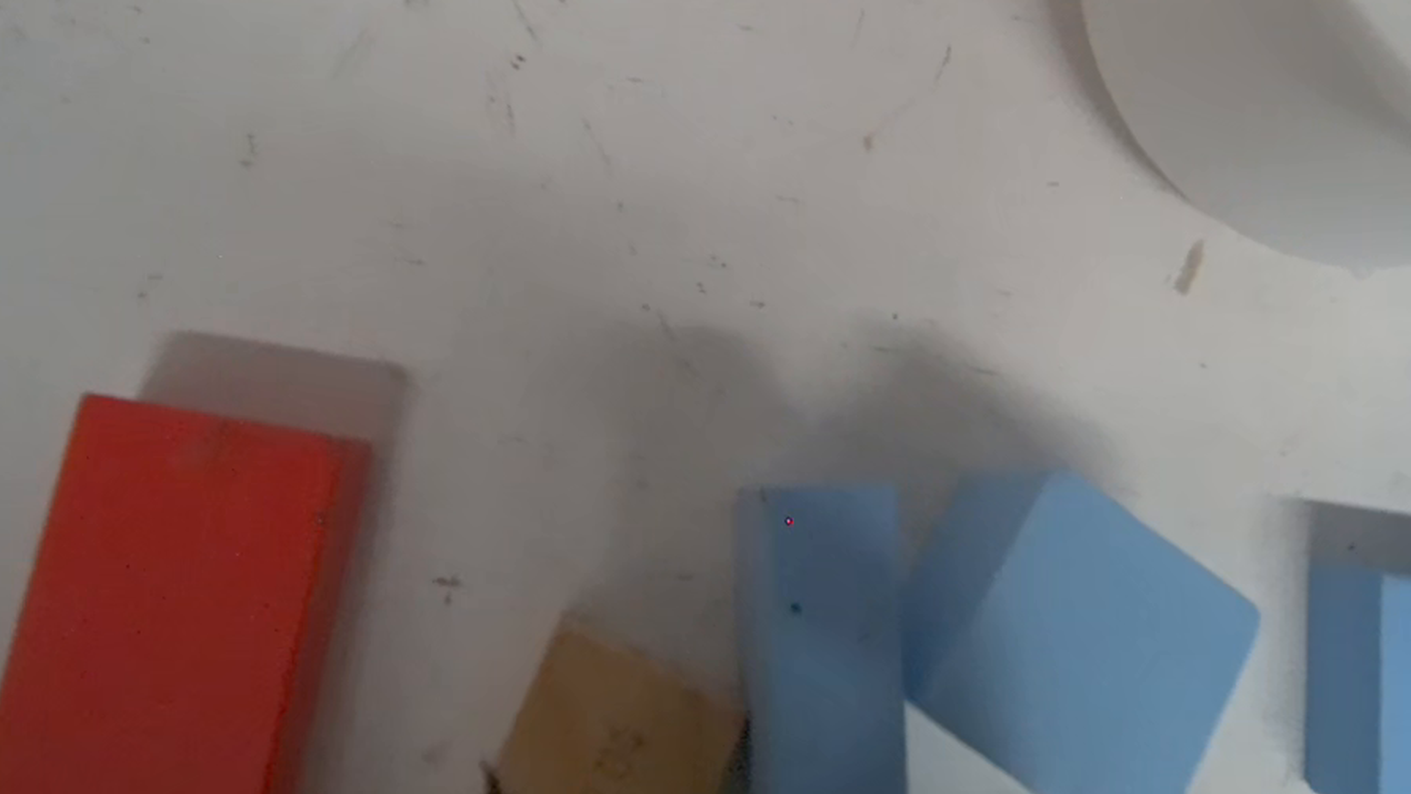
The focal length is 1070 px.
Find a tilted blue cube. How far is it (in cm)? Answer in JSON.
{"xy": [1077, 643], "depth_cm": 11.6}
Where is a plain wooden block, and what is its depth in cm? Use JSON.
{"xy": [610, 775], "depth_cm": 11.9}
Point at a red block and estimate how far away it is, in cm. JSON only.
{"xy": [142, 723], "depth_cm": 11.2}
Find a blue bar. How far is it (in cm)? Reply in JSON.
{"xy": [823, 793], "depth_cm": 11.0}
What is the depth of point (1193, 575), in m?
0.120
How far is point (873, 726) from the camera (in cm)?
11.2
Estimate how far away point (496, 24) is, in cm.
14.8
